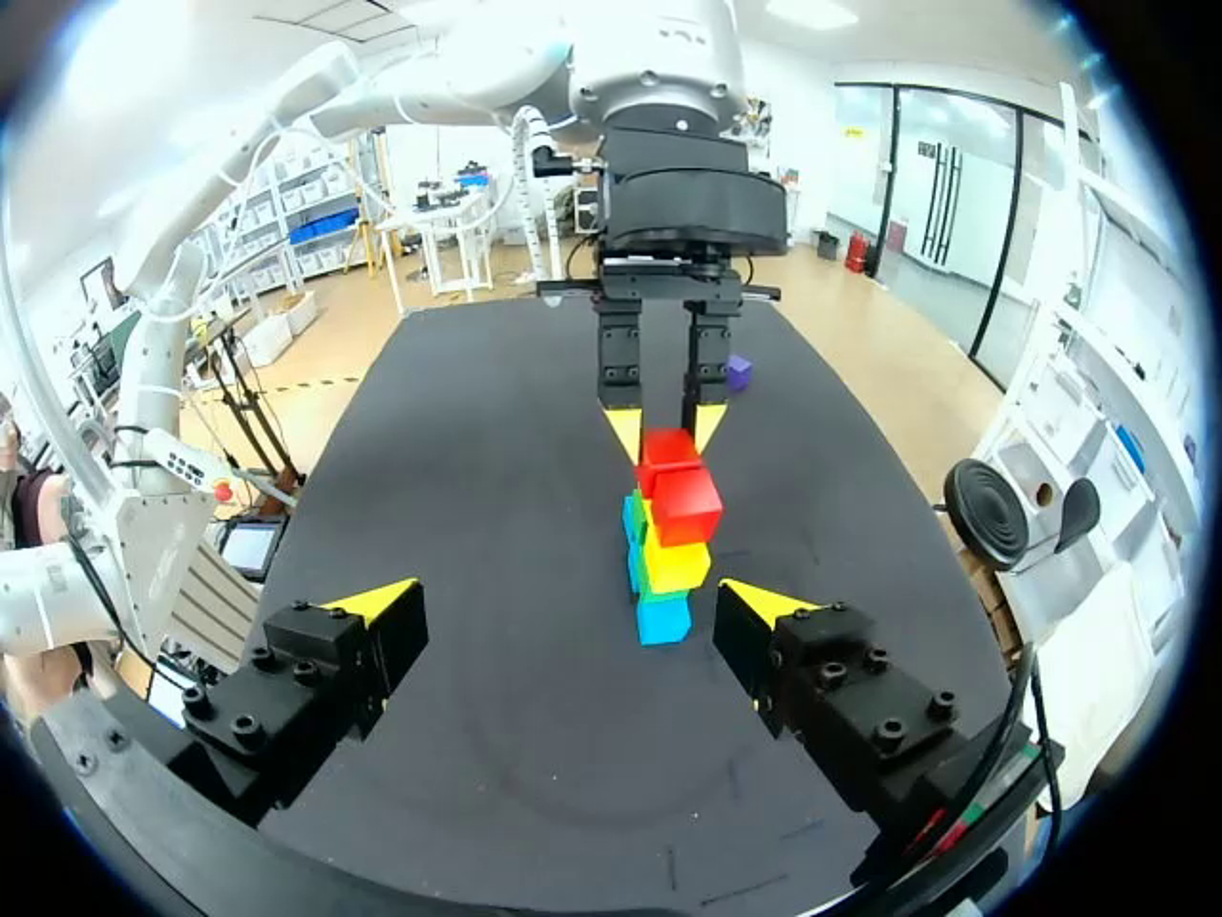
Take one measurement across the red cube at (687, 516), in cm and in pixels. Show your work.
True span ≈ 3.9 cm
Edge pixels: (682, 471), (691, 543)
Apparent span = √((691 − 682)² + (543 − 471)²) = 73 px
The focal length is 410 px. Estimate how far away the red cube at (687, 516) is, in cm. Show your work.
Depth = focal length × true span / apparent span = 410 × 3.9 / 73 = 21.9 cm
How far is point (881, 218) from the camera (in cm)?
300.8
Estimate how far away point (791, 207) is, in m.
3.741
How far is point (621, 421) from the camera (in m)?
0.221
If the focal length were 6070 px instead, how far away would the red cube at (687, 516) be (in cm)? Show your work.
Depth = focal length × true span / apparent span = 6070 × 3.9 / 73 = 324.3 cm
